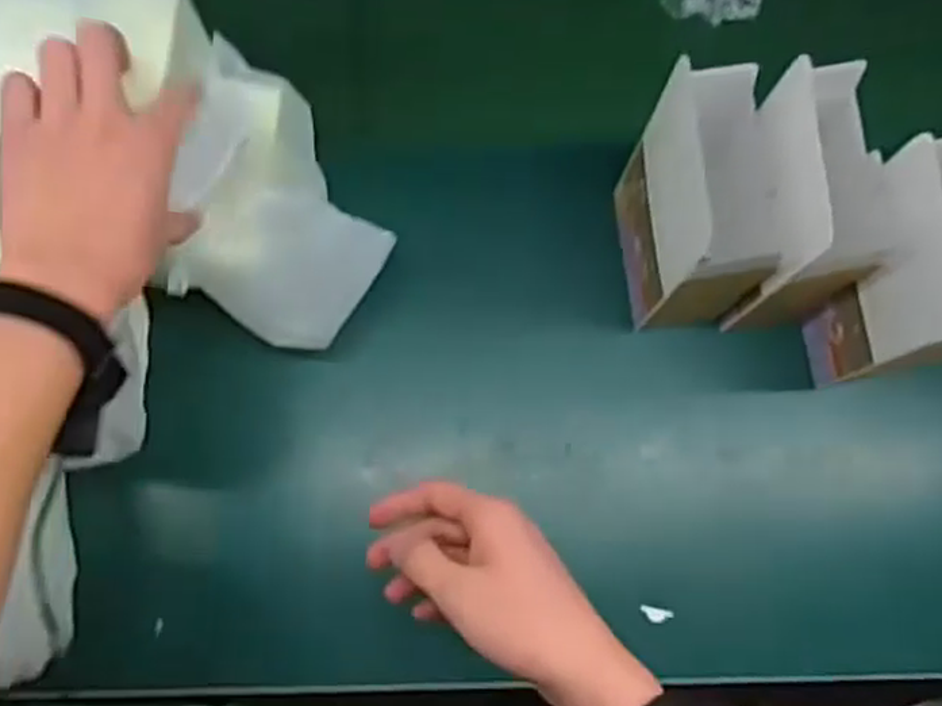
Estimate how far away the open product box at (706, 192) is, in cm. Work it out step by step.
Edge pixels: (681, 57), (709, 323)
Real span ~ 18.9 cm
Span in the image = sqrt((709 - 681)**2 + (323 - 57)**2) = 267 px
Focal length ~ 920 px
Depth = focal length * real span / span in the image = 920 * 18.9 / 267 = 65.1 cm
